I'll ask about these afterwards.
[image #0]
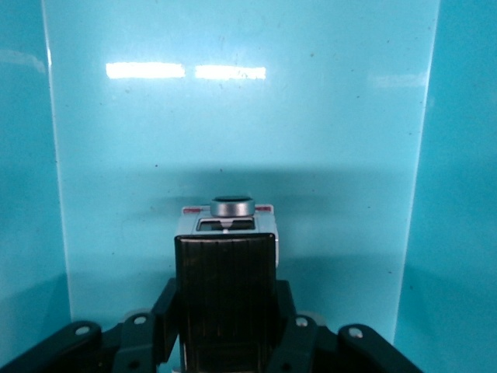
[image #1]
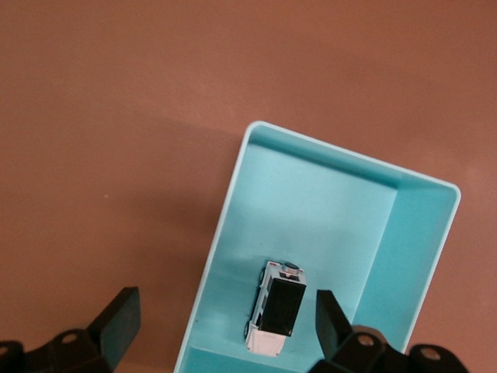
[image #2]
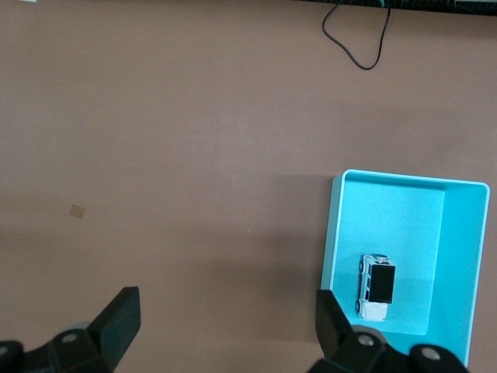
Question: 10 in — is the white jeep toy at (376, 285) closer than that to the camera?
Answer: no

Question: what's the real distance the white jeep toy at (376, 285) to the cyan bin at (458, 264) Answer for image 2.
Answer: 5.8 in

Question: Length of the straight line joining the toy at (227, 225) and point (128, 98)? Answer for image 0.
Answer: 3.6 in

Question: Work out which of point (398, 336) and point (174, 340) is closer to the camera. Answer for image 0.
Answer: point (174, 340)

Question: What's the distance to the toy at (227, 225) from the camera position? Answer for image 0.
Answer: 5.6 in

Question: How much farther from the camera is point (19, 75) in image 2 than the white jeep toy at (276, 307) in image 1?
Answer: 9.5 in

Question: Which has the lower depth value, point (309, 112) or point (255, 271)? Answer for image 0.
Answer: point (255, 271)

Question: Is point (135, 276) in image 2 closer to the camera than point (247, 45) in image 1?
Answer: no

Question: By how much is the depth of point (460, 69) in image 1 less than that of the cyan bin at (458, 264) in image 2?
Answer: 4.7 in

